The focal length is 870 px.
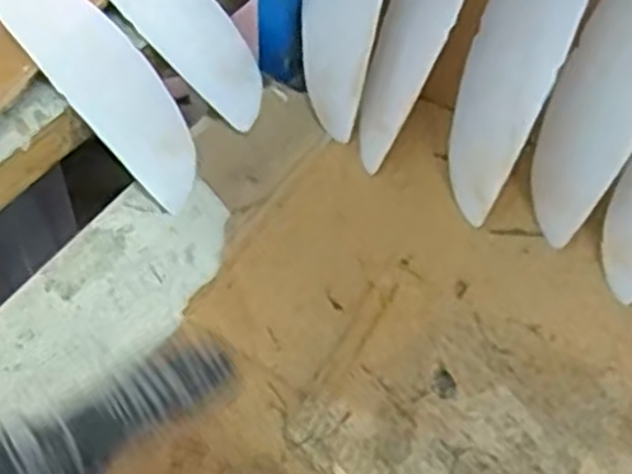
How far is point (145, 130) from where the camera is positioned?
618mm

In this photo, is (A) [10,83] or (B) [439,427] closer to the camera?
(B) [439,427]

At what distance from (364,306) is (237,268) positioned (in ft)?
0.288

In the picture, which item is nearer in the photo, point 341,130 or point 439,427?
point 439,427

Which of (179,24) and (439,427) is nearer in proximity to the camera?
(439,427)

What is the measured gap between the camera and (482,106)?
0.595 m

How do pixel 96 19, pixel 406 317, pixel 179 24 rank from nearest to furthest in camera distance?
pixel 406 317, pixel 96 19, pixel 179 24

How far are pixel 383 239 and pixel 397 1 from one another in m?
0.168

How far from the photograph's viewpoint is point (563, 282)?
58.0cm

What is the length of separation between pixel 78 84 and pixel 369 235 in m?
0.231

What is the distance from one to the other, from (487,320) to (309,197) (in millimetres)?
148

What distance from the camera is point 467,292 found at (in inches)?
22.44

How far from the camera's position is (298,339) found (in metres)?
0.543

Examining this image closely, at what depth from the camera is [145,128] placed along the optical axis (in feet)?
2.026

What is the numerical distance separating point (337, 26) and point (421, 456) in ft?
0.985

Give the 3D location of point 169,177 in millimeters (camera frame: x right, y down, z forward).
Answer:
(-106, -43, 623)

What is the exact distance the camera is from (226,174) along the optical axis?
62.1cm

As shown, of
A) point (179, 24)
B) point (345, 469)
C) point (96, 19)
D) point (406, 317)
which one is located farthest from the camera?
point (179, 24)

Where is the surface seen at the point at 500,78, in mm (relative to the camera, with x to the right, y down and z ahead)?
(119, -104, 584)

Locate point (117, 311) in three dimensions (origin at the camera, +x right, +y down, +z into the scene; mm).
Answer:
(-129, 49, 558)

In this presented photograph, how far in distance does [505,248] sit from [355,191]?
0.107m

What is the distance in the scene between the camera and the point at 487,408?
1.684 feet

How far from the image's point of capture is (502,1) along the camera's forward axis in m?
0.584
